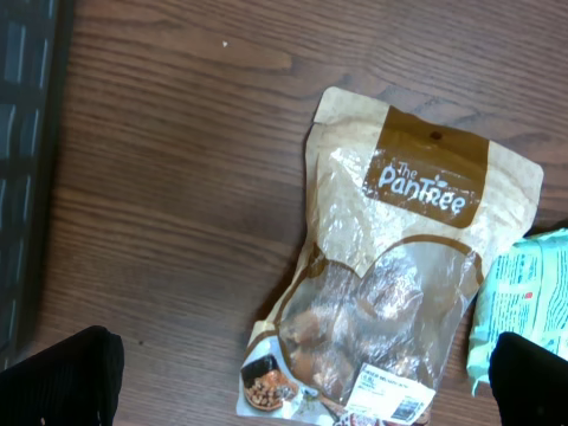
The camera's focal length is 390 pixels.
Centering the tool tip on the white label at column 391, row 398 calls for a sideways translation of 6 cm to the right.
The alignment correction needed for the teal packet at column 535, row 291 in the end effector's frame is 16 cm to the right and 9 cm down.
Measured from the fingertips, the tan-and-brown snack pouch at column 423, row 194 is 16 cm away.
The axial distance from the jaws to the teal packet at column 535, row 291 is 14 cm.
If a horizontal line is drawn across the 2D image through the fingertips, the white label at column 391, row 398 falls below it.
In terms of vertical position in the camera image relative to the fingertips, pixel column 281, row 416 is further down.
